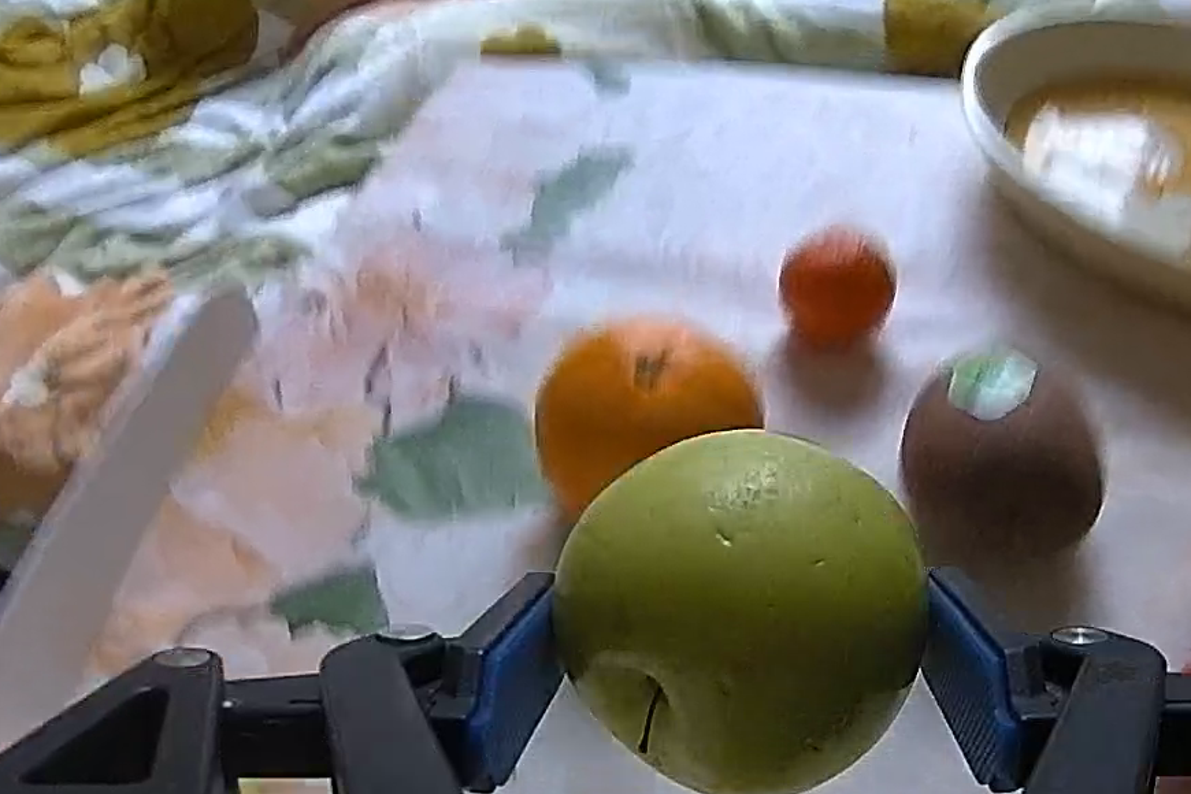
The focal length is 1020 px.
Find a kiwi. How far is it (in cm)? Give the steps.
Location: (998, 441)
Edge pixels: (905, 423), (1104, 479)
Span in pixels = sqrt((1104 - 905)**2 + (479 - 423)**2) = 207 px
True span ~ 5.1 cm
Depth = focal length * true span / span in pixels = 1020 * 5.1 / 207 = 25.1 cm
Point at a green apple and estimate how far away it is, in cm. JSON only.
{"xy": [739, 594], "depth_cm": 11.8}
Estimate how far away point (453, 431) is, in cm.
28.9
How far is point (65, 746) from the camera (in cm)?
7.3
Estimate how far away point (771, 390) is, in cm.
30.1
